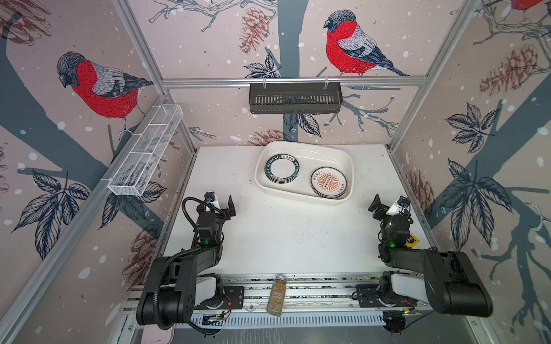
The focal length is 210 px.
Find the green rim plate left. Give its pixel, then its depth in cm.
(282, 168), 110.6 cm
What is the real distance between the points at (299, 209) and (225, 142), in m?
0.614
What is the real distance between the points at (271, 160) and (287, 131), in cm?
20.2
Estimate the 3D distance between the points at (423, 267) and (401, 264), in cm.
14.6
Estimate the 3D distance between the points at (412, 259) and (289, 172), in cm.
64.6
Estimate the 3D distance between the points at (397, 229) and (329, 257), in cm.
30.7
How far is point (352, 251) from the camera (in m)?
0.861
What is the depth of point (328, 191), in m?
1.023
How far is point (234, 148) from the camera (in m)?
1.245
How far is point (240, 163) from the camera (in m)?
1.169
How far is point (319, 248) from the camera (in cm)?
86.8
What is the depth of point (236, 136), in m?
1.221
